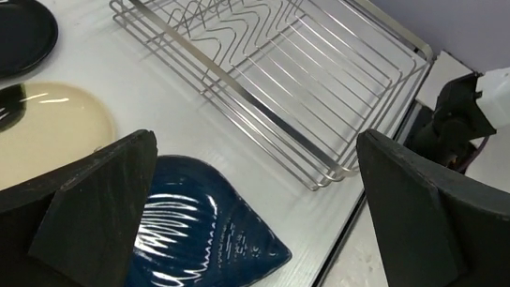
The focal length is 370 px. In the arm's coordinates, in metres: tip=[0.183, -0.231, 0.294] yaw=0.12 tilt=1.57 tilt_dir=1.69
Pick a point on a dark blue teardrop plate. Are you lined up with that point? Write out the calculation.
Dark blue teardrop plate: at (204, 247)
Spot straight below the gripper: (175, 276)
Error right in the image: about 0.026 m
Error up in the image: about 0.030 m
Image right, in the arm's axes = (cos(yaw), sin(yaw)) = (cos(0.12), sin(0.12)) = (0.993, 0.120)
Image up, in the arm's axes = (-sin(yaw), cos(yaw)) = (-0.120, 0.993)
Move = error right * image right + error up * image up = 0.026 * (0.993, 0.120) + 0.030 * (-0.120, 0.993) = (0.022, 0.033) m
Goal = tip + move = (0.183, -0.231) + (0.022, 0.033) = (0.205, -0.198) m
Length of the move = sqrt(0.022^2 + 0.033^2) = 0.040 m
Lined up (within 0.02 m)? 0.040 >= 0.02, so no
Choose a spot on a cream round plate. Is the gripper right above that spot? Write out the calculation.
Cream round plate: at (29, 129)
Spot straight below the gripper: (175, 276)
Error right in the image: about -0.180 m
Error up in the image: about 0.141 m
Image right, in the arm's axes = (cos(yaw), sin(yaw)) = (cos(0.12), sin(0.12)) = (0.993, 0.120)
Image up, in the arm's axes = (-sin(yaw), cos(yaw)) = (-0.120, 0.993)
Move = error right * image right + error up * image up = -0.180 * (0.993, 0.120) + 0.141 * (-0.120, 0.993) = (-0.196, 0.118) m
Goal = tip + move = (0.183, -0.231) + (-0.196, 0.118) = (-0.013, -0.113) m
Length of the move = sqrt((-0.196)^2 + 0.118^2) = 0.229 m
Lined up (within 0.02 m)? 0.229 >= 0.02, so no
